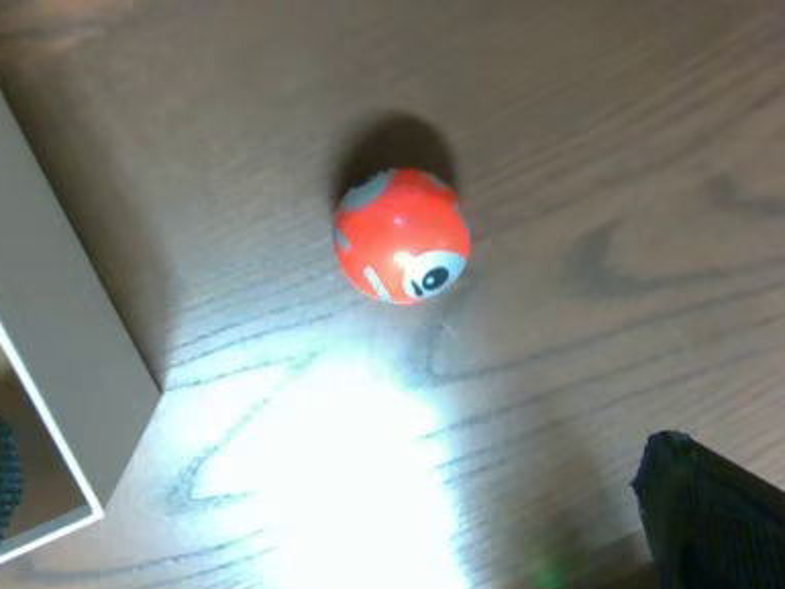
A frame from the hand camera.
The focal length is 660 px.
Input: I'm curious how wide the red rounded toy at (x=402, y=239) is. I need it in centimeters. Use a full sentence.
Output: A gripper closing on the red rounded toy at (x=402, y=239) needs an opening of about 5.6 centimeters.
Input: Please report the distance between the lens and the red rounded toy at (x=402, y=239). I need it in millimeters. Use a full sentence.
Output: In camera coordinates, the red rounded toy at (x=402, y=239) has a depth of 267 millimeters.
